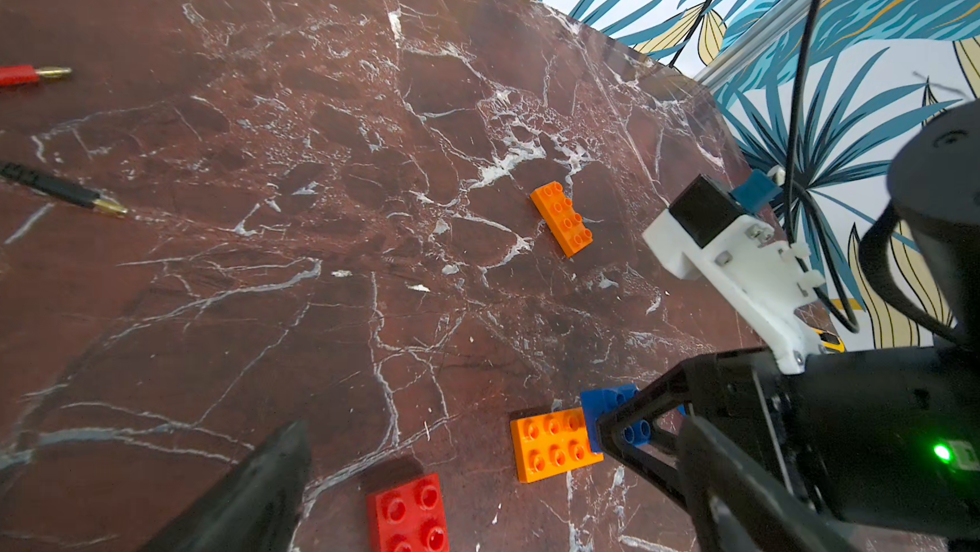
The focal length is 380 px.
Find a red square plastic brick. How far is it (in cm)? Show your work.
Position in the image: (408, 527)
Edge pixels: (370, 527), (444, 515)
Span in pixels = √((444 - 370)² + (527 - 515)²) = 75 px
True span ≈ 3.4 cm
Depth = focal length · true span / span in pixels = 380 · 3.4 / 75 = 17.2 cm
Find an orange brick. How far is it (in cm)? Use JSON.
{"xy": [548, 437], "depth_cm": 24.2}
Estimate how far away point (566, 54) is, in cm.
51.7
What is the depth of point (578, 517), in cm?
24.0
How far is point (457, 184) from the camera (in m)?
0.312
